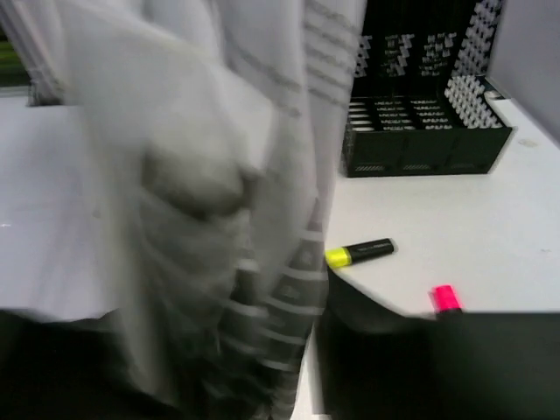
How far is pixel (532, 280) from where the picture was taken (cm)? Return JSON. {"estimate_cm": 45.6}
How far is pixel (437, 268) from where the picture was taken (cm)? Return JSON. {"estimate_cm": 47.4}
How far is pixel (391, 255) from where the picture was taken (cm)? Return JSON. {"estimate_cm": 48.9}
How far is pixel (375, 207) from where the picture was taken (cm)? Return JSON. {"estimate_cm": 55.1}
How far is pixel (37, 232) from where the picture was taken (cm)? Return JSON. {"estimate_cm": 53.0}
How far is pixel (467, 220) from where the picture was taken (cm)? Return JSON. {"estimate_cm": 52.9}
